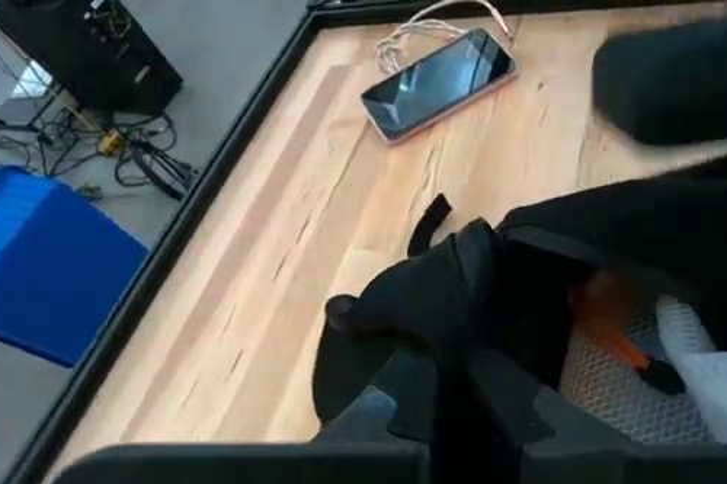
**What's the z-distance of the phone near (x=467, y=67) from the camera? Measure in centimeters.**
47.4

